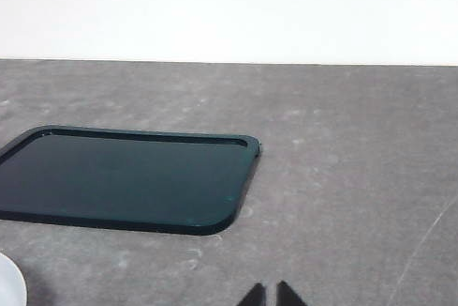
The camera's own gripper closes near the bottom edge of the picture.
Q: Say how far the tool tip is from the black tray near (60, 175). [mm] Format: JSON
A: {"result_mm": 349}
